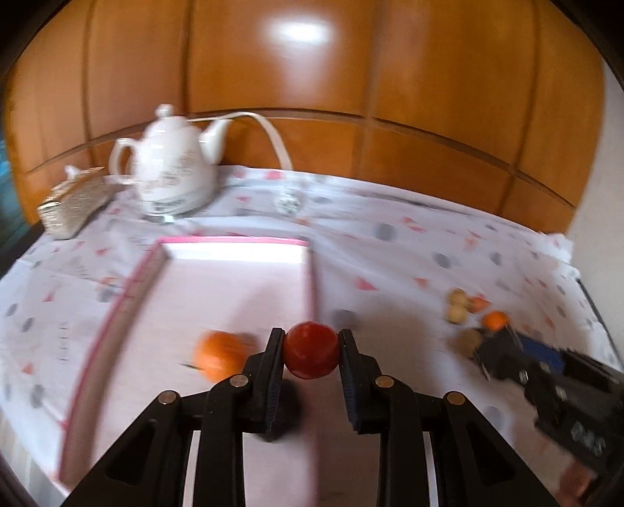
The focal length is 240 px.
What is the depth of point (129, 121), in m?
0.373
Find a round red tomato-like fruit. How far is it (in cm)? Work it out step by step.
Location: (311, 351)
Edges: (306, 321), (315, 378)
Apparent size = sqrt((315 - 306)^2 + (378 - 321)^2) = 58 px
Real size ≈ 2.7 cm
Distance = focal length * real size / apparent size = 240 * 2.7 / 58 = 11.2 cm
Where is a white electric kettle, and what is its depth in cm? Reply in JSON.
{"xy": [176, 157], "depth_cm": 29.4}
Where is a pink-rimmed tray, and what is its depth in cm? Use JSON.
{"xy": [245, 288], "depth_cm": 24.3}
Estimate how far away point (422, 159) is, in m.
0.416
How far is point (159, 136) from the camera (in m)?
0.276
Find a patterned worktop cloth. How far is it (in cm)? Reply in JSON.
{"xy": [390, 250], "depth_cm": 32.4}
